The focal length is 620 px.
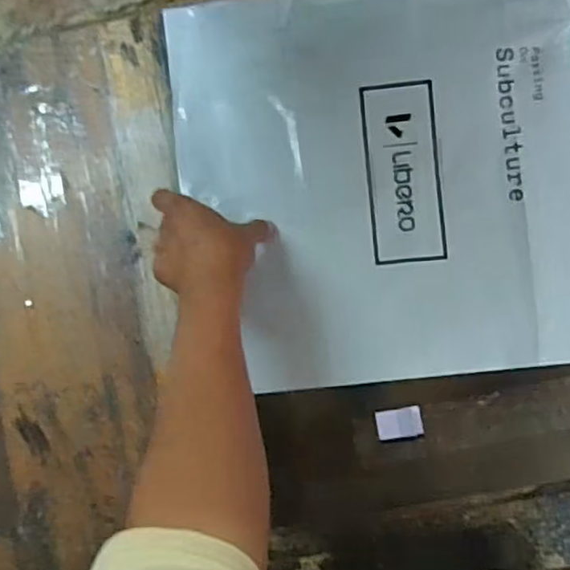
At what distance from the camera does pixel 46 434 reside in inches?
24.58

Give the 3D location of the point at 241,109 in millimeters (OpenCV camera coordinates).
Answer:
(-44, -176, 657)

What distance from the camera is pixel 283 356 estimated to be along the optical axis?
606 millimetres

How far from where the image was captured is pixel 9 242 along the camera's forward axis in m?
0.666

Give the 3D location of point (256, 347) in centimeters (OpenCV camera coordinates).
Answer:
(-2.8, 6.3, 60.8)

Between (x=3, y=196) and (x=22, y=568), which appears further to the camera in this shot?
(x=3, y=196)

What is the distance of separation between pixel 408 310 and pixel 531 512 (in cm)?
22.9

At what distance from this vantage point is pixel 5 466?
24.85 inches

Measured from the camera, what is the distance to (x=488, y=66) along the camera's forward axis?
0.643 m

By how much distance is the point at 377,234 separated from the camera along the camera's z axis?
2.061ft

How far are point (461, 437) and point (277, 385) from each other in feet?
0.611

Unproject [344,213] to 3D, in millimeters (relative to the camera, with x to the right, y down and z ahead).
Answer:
(60, -70, 634)

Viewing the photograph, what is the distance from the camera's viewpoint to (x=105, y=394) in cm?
62.8

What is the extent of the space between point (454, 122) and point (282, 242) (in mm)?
209

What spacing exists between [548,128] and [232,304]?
369mm

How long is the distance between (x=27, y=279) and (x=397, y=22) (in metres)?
0.462

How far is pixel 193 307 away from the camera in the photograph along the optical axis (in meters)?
0.501

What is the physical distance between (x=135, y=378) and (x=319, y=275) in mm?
215

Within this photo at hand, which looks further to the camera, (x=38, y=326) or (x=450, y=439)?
(x=38, y=326)

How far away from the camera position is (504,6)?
25.70 inches

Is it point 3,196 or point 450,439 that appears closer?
point 450,439
